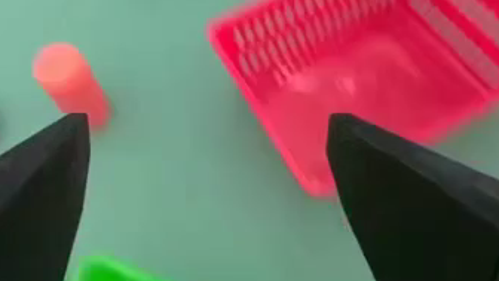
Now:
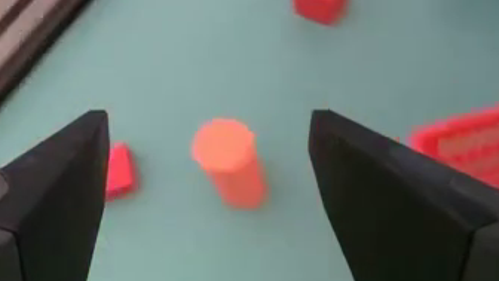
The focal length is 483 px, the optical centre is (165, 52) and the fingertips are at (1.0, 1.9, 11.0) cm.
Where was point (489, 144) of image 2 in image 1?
[271, 32]
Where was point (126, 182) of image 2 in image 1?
out of view
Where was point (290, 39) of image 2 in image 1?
out of view
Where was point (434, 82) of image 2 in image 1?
out of view
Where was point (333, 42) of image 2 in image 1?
out of view
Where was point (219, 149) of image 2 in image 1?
[53, 66]
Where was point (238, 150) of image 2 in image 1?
[70, 66]
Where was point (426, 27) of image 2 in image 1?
out of view
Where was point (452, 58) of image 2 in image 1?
out of view
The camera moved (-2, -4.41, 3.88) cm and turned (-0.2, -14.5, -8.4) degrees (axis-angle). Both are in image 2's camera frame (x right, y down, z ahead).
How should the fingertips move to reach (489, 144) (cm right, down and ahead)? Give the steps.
Match in image 1: (271, 32)
Lens distortion: small
Corrected for the turn = (271, 32) rotated by (0.2, 14.5, 8.4) degrees = (412, 55)
Disparity in y = 55 − 144 = -89 px
Pixels from centre = 55 − 52 = 3 px
Depth = (focal length × move down − pixels from centre × move ahead) / disparity = (483 × (-4.41) − 3 × 3.88) / (-89) = (-2130.03 − 11.64) / (-89) = -2141.67 / (-89) = 24.1 cm
Right of the camera ≈ 16.4 cm
Down from the camera ≈ 4.7 cm
Offset = (right, down, depth) − fingertips = (16.4, 4.7, 24.1) − (1.0, 1.9, 11.0) = (15.4, 2.8, 13.1) cm
Is that point where the fingertips would close? no
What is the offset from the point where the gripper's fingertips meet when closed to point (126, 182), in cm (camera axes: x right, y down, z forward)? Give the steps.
Match in image 1: out of view, so can't triangulate
Depth by eye ≈ 30.5 cm
Right of the camera = (x − centre x) × depth / focal length = (126 − 165) × 30.5 / 483 = -2.5 cm
Down from the camera = (y − centre y) × depth / focal length = (182 − 52) × 30.5 / 483 = 8.2 cm
Offset = (right, down, depth) − fingertips = (-2.5, 8.2, 30.5) − (1.0, 1.9, 11.0) = (-3.5, 6.3, 19.5) cm
Is that point where the fingertips would close? no
